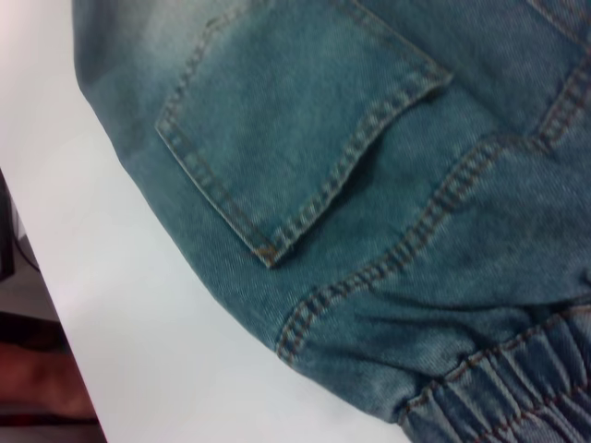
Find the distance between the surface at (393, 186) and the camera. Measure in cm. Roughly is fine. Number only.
24
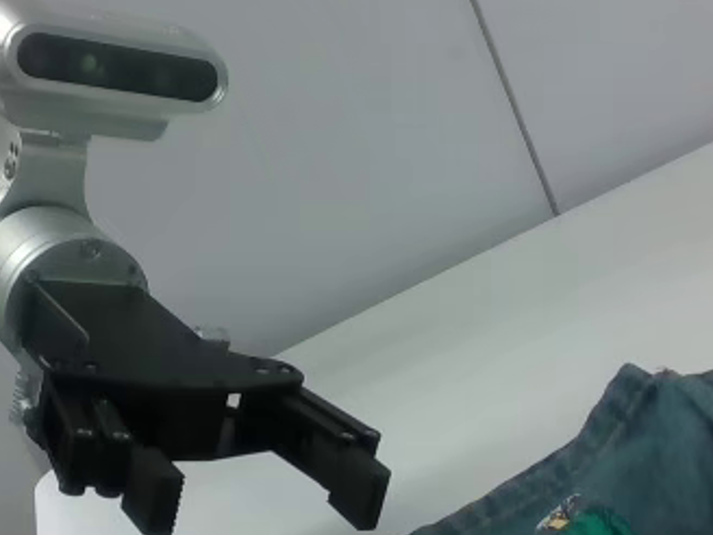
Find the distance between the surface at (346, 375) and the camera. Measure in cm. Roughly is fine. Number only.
78
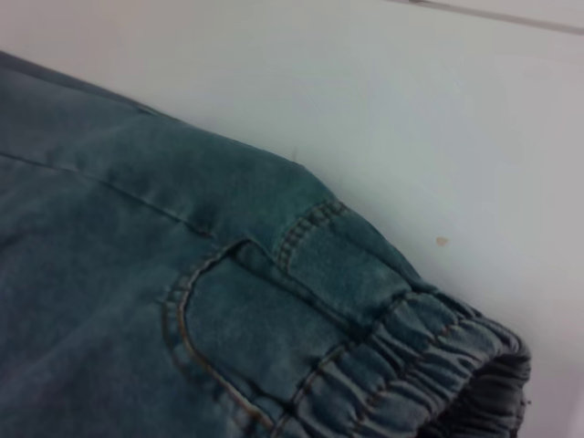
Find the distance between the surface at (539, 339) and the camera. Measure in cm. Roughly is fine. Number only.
23
